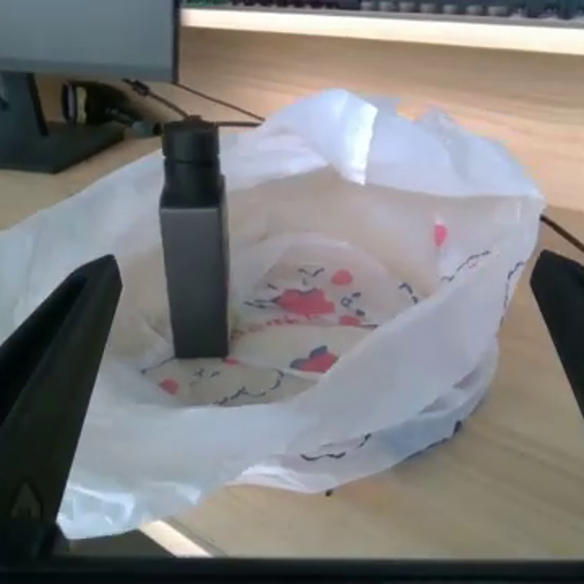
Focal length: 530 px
<question>in camera coordinates (x right, y up, z backward), what is the position of the black bottle? use centimetres.</question>
<answer>(-5.2, 3.5, -28.8)</answer>
